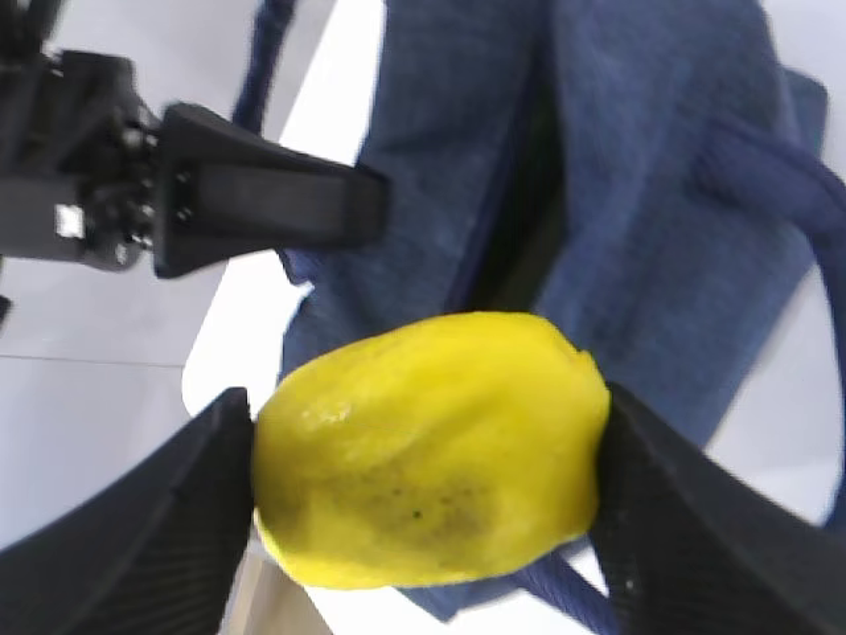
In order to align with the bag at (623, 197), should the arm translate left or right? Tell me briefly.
Right, that's it.
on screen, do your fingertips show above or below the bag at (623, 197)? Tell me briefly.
In the photo, the fingertips are below the bag at (623, 197).
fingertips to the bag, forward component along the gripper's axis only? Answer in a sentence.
The bag is 68 mm ahead.
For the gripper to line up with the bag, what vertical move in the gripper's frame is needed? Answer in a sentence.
I'd say 24 mm up.
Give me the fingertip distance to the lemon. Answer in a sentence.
That's about 21 mm.
